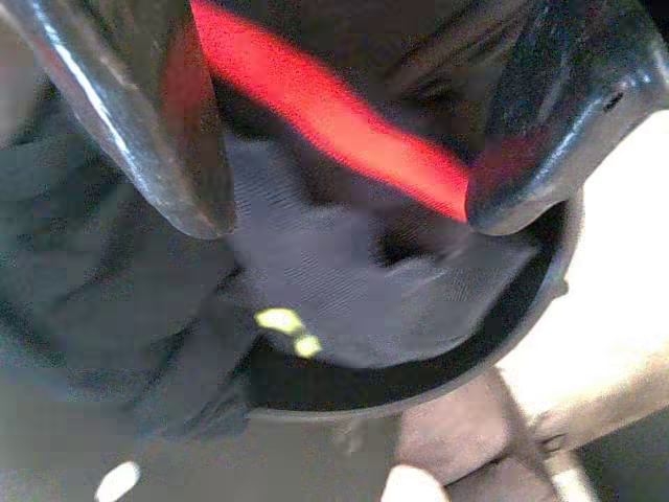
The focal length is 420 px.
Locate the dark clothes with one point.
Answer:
[315,272]

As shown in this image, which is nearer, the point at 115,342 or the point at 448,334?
the point at 448,334

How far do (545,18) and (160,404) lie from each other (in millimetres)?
278

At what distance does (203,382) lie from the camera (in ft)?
0.882

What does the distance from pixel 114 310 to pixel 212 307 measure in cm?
6.1

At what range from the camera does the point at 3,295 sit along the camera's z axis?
0.705 ft

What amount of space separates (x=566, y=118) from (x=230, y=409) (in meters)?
0.284

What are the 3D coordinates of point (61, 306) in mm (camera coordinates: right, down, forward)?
(-152, 27, 227)

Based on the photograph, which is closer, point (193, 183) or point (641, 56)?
point (641, 56)

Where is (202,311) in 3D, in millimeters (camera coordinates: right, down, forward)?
(-89, 35, 276)

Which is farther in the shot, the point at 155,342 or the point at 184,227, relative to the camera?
the point at 155,342

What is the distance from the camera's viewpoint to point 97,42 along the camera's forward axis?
5.2 centimetres

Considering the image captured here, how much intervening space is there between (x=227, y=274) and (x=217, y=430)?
4.64 inches

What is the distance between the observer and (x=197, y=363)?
267mm

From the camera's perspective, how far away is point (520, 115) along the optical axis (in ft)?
0.246

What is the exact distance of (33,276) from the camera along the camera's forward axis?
0.215 m

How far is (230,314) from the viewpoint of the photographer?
0.937 feet

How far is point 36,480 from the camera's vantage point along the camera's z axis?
0.279 metres
